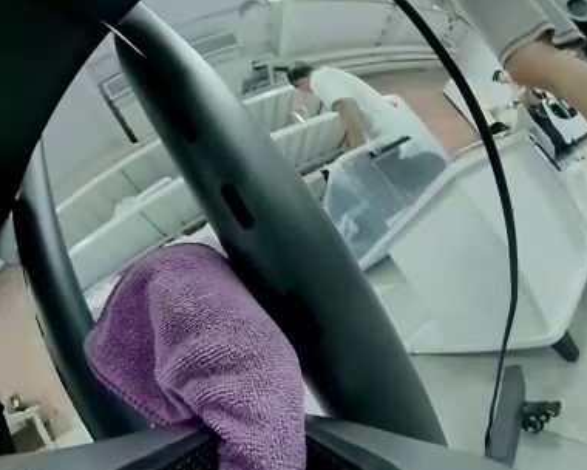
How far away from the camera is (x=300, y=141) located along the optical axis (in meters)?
1.988

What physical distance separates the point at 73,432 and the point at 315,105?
4.124 meters

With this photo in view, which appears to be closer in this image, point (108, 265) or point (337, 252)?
point (337, 252)

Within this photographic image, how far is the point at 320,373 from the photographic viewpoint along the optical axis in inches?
3.74

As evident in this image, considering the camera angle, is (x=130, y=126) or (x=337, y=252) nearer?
(x=337, y=252)

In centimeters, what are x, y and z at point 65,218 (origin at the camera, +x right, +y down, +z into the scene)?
(-179.4, -25.3, 141.7)

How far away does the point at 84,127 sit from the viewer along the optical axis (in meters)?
1.752

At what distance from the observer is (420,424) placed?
90mm

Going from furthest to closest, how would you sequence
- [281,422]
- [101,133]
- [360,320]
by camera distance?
1. [101,133]
2. [360,320]
3. [281,422]

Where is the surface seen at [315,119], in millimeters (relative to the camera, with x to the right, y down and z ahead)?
(184, -909, 1854)

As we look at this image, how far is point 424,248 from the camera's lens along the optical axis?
51.8 cm

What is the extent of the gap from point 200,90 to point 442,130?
12.924 feet

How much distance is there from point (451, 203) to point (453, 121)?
3912mm

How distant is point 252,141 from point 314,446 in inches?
5.40

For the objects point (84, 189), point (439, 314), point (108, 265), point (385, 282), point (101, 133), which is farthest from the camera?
point (101, 133)

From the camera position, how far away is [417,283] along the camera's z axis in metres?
0.578

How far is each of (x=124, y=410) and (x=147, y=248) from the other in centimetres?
209.9

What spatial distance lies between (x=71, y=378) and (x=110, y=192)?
2.042 meters

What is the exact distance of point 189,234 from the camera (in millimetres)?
2040

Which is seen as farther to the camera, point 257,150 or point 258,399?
point 257,150

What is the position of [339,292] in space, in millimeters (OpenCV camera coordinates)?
(20, 25, 100)

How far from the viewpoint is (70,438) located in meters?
1.097

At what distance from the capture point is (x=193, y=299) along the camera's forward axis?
0.279 ft
